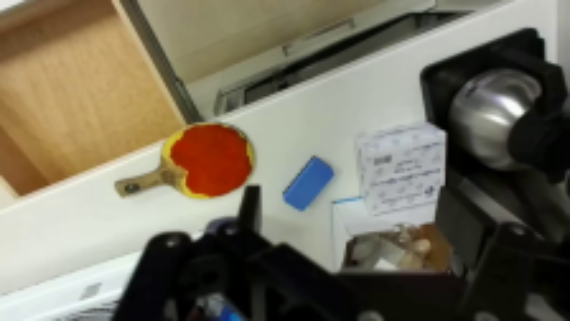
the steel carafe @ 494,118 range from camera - 562 millimeters
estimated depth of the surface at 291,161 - 653 millimeters
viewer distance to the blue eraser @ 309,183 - 662 millimeters
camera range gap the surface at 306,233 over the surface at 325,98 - 133 millimeters
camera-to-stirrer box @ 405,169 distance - 615 millimeters
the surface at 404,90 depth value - 616 millimeters
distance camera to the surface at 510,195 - 632 millimeters
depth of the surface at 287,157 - 648 millimeters
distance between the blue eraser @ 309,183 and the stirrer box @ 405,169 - 186 millimeters
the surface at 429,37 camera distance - 581 millimeters
